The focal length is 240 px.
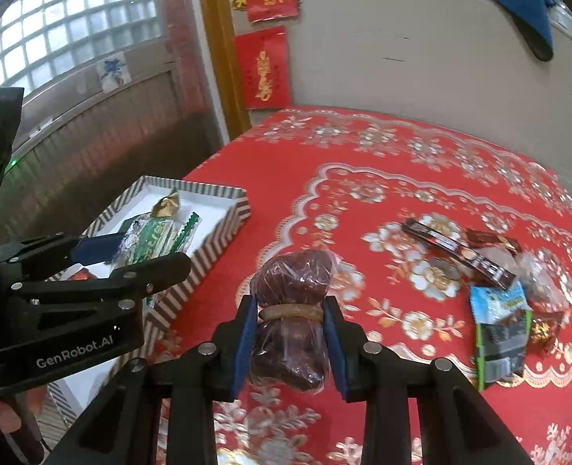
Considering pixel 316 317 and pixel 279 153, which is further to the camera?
pixel 279 153

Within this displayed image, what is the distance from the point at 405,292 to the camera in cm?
20.9

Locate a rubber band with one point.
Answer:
(291, 312)

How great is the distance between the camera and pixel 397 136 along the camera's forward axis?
17.65 inches

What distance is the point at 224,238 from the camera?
0.266m

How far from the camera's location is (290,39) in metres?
0.519

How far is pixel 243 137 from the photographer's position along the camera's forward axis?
19.99 inches

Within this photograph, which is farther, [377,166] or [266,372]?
[377,166]

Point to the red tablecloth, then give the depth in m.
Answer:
(359, 157), 0.391 m

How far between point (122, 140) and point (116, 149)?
0.088 ft

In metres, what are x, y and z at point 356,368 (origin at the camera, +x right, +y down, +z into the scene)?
(0.022, 0.043, 0.066)

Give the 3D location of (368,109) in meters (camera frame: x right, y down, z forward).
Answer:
(0.224, -0.337, 0.575)

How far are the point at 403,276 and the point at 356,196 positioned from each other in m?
0.135

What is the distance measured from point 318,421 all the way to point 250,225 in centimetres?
22.7

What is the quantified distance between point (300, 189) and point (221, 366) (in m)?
0.295

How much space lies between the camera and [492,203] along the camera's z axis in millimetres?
281

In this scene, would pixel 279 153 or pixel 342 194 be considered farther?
pixel 279 153

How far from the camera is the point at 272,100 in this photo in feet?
2.171

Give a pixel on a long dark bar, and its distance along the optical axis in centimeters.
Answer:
(454, 251), 20.2 centimeters

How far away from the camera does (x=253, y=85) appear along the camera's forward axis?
2.162 feet
